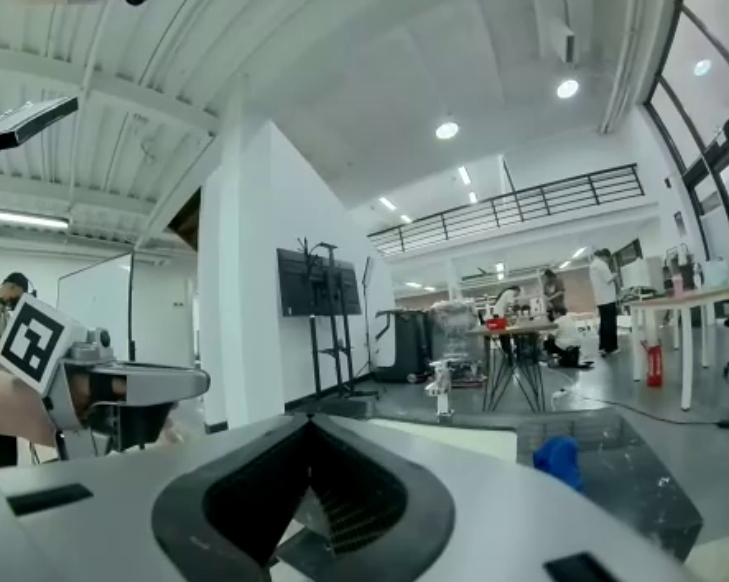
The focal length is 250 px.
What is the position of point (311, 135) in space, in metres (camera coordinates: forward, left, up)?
(5.452, 1.156, 3.847)

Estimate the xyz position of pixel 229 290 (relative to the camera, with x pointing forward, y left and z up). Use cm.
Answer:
(112.9, 67.5, 0.6)

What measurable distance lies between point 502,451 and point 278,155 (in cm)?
347.3

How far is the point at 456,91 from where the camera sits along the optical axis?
4.755m

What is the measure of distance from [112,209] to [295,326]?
258.0cm

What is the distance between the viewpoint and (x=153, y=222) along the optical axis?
2313 mm

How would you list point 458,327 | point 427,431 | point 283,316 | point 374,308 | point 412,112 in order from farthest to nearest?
1. point 412,112
2. point 374,308
3. point 458,327
4. point 283,316
5. point 427,431

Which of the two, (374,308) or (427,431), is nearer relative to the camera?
(427,431)

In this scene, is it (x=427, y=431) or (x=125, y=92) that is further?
(x=125, y=92)

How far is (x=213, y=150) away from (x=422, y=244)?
6.119 m

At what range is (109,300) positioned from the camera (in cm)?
106.1

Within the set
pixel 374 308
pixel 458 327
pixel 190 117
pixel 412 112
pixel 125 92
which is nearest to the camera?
pixel 125 92

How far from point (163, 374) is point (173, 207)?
2.922 m

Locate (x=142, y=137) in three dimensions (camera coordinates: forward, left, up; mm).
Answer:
(1376, 1798, 1353)

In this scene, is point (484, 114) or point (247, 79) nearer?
point (247, 79)

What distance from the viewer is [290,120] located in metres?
4.892

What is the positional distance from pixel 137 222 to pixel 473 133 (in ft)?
24.740

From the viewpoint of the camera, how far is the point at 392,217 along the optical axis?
9513 mm

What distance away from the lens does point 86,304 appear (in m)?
1.076

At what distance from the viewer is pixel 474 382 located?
2.889 meters

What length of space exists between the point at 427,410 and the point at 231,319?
6.597ft

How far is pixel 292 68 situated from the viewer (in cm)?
117.4

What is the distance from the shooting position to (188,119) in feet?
4.179
